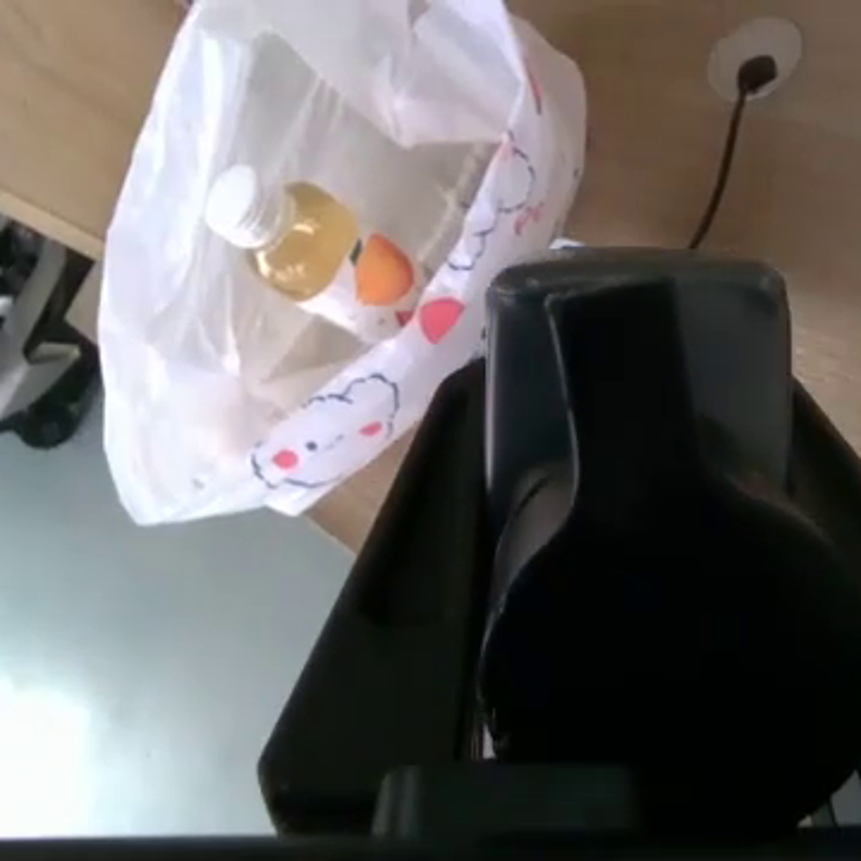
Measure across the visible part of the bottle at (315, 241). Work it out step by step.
Actual size: about 5.8 cm
Opposite edges: (283, 293), (340, 202)
Size in the image = sqrt((340 - 283)^2 + (293 - 202)^2) = 107 px
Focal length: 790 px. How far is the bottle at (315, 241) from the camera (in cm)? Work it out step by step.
Depth = focal length * actual size / size in the image = 790 * 5.8 / 107 = 42.8 cm
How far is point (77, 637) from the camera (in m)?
1.867
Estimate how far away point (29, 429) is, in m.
2.014
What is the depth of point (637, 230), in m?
0.481
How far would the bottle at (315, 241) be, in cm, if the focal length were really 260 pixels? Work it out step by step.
Depth = focal length * actual size / size in the image = 260 * 5.8 / 107 = 14.1 cm
